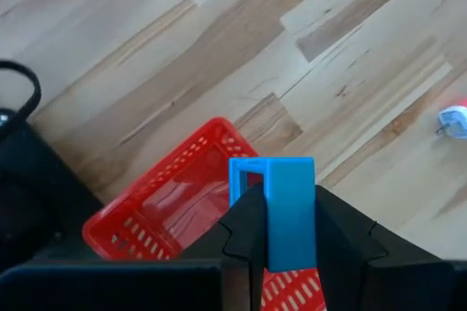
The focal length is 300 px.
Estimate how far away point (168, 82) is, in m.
0.231
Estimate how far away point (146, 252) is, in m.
0.216
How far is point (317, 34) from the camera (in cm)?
25.1
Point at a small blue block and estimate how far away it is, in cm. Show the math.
Location: (287, 172)
Endpoints: (271, 158), (273, 271)
Size in pixels = √((273 - 271)² + (271 - 158)²) = 113 px
Physical size ≈ 3.2 cm
Distance from the camera = focal length · physical size / size in pixels = 300 · 3.2 / 113 = 8.5 cm
